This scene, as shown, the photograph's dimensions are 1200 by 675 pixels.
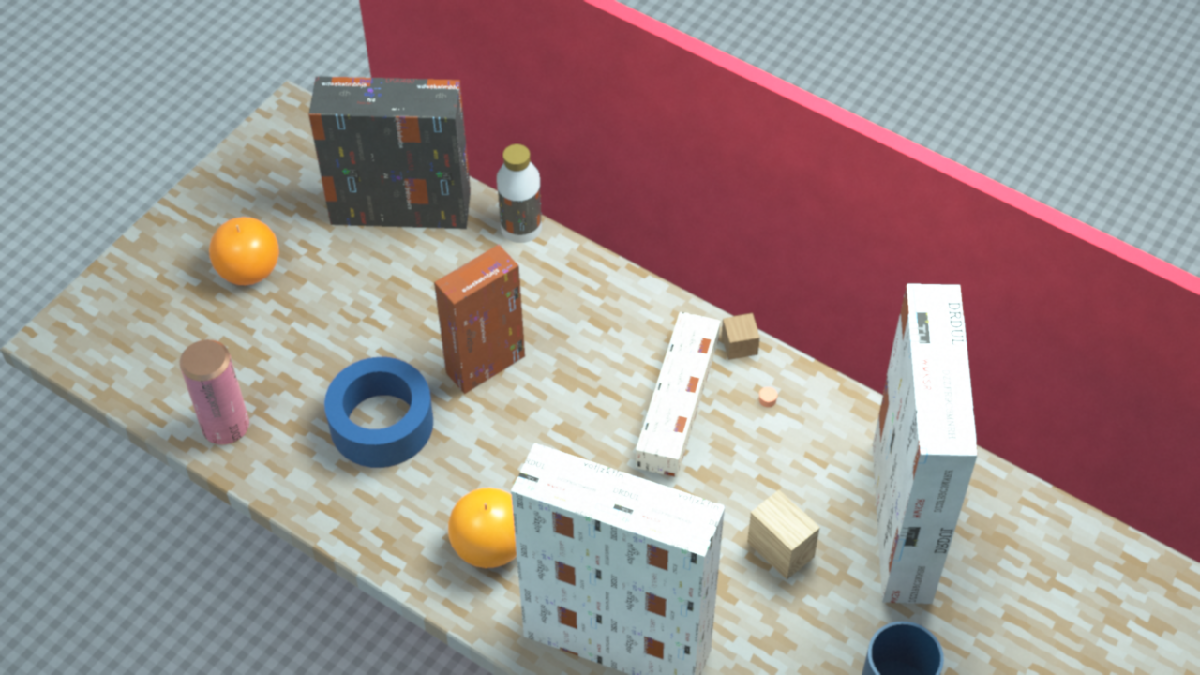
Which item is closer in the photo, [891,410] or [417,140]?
[891,410]

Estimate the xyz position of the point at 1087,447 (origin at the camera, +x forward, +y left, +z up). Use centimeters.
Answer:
(217.5, -58.1, -13.1)

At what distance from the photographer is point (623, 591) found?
171.6 cm

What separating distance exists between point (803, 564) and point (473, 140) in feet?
2.817

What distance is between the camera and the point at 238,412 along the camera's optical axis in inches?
78.32

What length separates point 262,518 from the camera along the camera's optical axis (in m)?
1.976

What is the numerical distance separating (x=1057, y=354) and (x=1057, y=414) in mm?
108

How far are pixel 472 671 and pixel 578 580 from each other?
0.923 metres

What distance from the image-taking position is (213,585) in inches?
106.03

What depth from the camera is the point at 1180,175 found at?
3.142m

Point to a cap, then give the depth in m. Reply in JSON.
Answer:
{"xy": [768, 397], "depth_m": 2.040}

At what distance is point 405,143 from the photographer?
2077 millimetres

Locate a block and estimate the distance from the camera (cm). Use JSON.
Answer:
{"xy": [783, 534], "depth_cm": 187.9}

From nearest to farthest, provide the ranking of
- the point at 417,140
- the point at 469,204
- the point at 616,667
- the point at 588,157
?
the point at 616,667, the point at 417,140, the point at 469,204, the point at 588,157

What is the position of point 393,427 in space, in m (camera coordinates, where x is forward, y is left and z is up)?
(1.976, 0.224, -0.098)

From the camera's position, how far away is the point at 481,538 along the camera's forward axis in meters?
1.874

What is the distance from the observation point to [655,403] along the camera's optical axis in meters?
2.003

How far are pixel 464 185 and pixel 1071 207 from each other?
1.348 metres

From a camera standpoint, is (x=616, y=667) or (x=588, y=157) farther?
(x=588, y=157)
